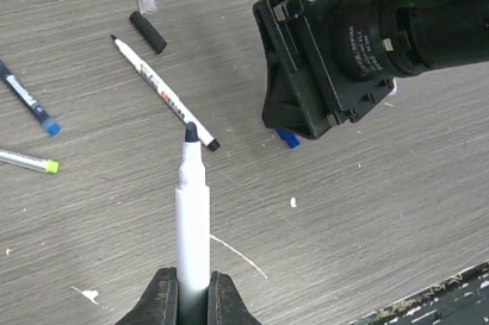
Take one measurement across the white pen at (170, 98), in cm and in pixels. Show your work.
Actual span ~ 13.4 cm
Endpoints: (112, 35), (216, 148)
Span in pixels = sqrt((216 - 112)**2 + (148 - 35)**2) = 154 px
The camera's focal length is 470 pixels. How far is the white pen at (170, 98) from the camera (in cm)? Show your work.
Distance from the camera = focal length * actual span / span in pixels = 470 * 13.4 / 154 = 40.9 cm
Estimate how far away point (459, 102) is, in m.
0.477
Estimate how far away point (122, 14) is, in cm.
41.3
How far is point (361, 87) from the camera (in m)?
0.311
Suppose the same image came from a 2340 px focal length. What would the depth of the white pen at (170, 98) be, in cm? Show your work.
Distance from the camera = focal length * actual span / span in pixels = 2340 * 13.4 / 154 = 203.6 cm
